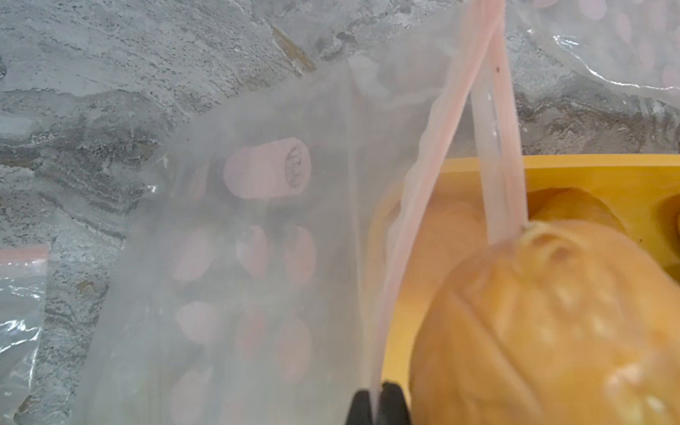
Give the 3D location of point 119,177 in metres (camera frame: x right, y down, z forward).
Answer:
(-0.135, -0.022, 0.280)

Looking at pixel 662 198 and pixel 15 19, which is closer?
pixel 15 19

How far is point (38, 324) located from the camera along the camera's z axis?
0.265m

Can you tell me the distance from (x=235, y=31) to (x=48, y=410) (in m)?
0.236

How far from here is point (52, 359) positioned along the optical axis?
0.867ft

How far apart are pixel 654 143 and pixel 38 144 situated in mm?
455

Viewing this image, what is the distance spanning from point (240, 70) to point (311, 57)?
51 millimetres

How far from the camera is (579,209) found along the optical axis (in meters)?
0.263

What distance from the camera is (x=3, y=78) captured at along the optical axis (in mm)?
279

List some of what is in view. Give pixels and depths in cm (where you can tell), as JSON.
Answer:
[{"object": "clear zipper bag", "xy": [251, 264]}, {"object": "orange-brown potato", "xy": [600, 387]}, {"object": "yellow tray", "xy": [642, 168], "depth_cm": 25.8}]

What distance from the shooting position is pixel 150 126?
287 millimetres

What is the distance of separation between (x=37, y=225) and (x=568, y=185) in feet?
1.076

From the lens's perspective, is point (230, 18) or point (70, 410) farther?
point (230, 18)

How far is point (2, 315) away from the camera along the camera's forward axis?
0.865 ft

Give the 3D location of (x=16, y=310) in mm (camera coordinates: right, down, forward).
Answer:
(-177, 49, 265)

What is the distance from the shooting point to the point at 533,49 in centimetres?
33.7

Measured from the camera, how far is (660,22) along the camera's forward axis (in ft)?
1.080
